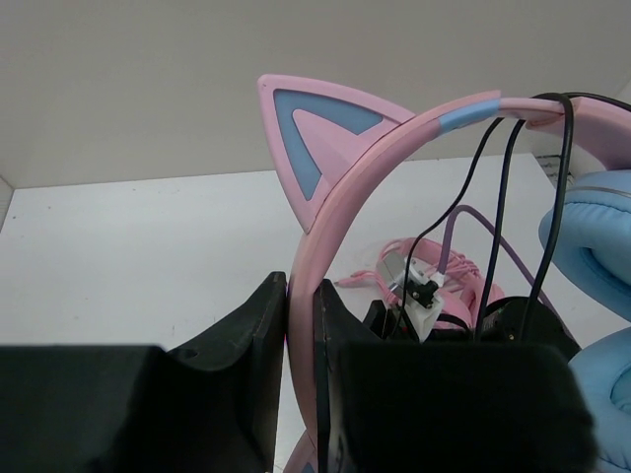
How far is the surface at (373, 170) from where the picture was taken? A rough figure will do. approx. 13 centimeters
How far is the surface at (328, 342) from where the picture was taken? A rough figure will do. approx. 9 centimeters
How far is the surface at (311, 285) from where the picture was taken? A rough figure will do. approx. 13 centimeters
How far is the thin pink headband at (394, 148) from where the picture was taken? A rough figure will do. approx. 13 centimeters
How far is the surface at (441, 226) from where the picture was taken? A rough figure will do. approx. 75 centimeters
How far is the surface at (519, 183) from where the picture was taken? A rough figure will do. approx. 83 centimeters
